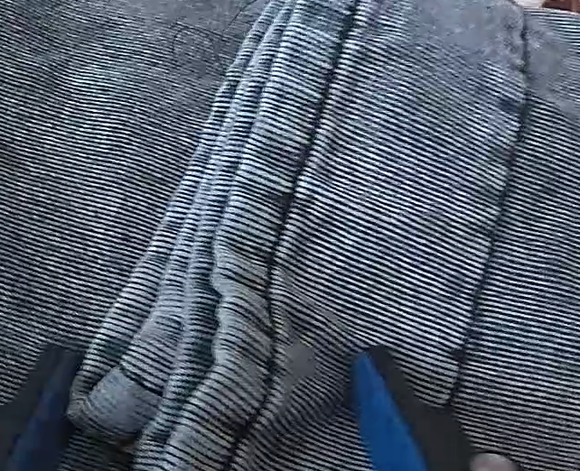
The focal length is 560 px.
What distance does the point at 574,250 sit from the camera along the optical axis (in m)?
0.126

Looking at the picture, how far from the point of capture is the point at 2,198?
0.377 ft

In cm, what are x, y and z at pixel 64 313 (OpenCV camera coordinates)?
(-4.9, 1.7, 11.3)

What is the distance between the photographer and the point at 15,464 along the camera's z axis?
7.0 centimetres

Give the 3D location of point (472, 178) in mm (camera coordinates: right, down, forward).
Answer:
(43, -13, 124)

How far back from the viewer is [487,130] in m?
0.127

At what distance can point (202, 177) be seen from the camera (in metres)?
0.123

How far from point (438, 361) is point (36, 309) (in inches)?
3.44

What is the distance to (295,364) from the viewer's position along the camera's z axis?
104 millimetres

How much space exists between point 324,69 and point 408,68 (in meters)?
0.021

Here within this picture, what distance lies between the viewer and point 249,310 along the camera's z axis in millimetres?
104

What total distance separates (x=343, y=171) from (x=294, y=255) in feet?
0.071

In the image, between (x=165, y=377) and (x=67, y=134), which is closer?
(x=165, y=377)

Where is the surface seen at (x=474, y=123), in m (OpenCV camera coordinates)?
(0.045, -0.026, 0.127)

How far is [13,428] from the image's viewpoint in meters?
0.077

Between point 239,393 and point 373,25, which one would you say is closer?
point 239,393

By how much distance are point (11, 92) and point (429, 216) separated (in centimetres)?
10.4

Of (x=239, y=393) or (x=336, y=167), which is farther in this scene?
(x=336, y=167)

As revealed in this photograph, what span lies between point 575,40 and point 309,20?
0.085 meters

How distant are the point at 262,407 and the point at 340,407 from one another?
0.060ft

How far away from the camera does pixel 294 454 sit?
0.100m
